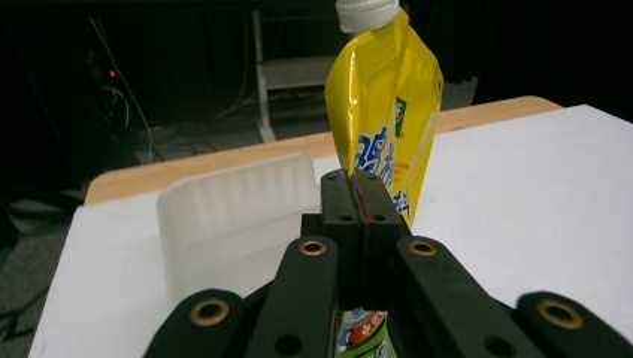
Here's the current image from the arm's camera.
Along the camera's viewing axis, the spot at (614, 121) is 51.6 centimeters out.
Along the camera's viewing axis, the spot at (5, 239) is 105.8 centimeters out.
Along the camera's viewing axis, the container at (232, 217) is 27.6 centimeters out.
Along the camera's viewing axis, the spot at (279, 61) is 152.6 centimeters out.
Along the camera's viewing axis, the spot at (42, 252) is 108.0 centimeters out.
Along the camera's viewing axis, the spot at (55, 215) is 117.6 centimeters out.
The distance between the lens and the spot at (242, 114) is 187.2 centimeters.
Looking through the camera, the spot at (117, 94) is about 152.8 centimeters away.
